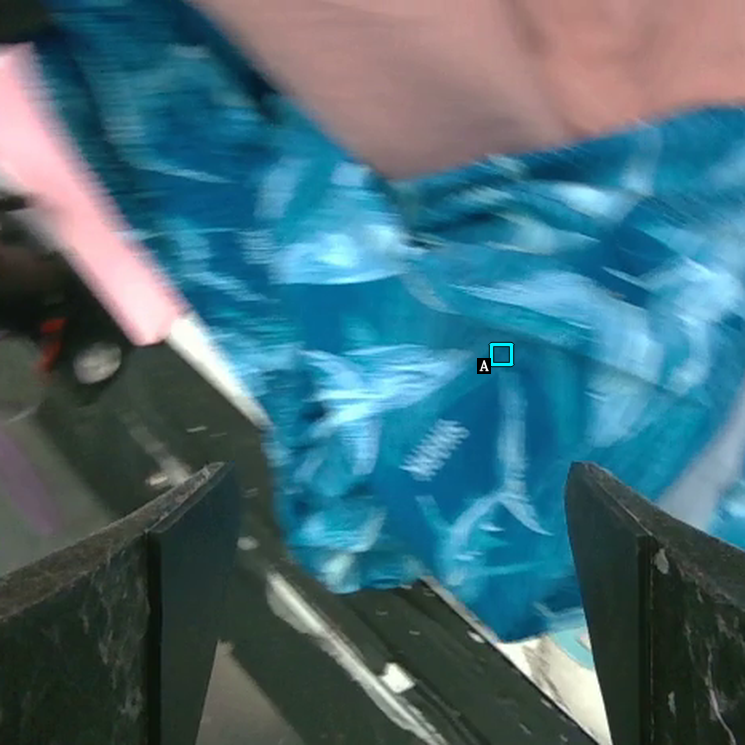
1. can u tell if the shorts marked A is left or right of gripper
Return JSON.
{"estimate": "right"}
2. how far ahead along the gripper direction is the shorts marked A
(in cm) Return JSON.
{"estimate_cm": 9.3}
